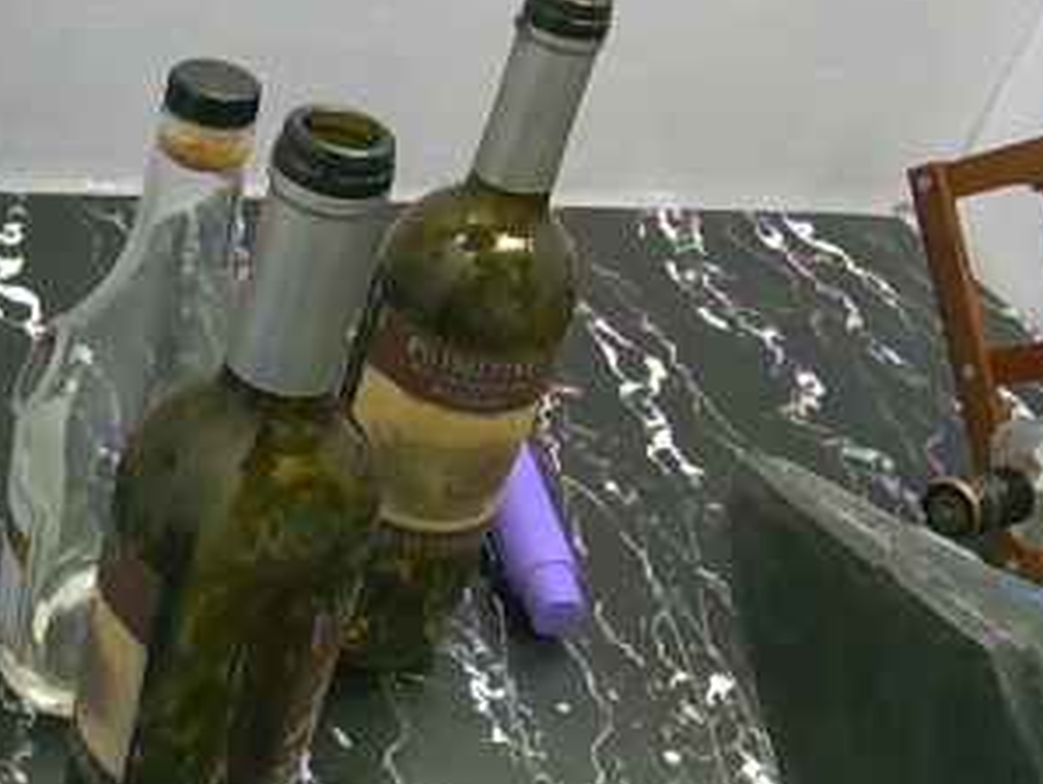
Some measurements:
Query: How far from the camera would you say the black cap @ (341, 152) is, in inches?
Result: About 12 in from the camera.
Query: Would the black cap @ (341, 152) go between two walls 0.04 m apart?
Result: Yes
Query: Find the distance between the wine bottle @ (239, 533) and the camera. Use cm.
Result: It's roughly 35 cm from the lens.
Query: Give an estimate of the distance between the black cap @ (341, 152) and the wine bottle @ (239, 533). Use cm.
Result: I'd say 10 cm.
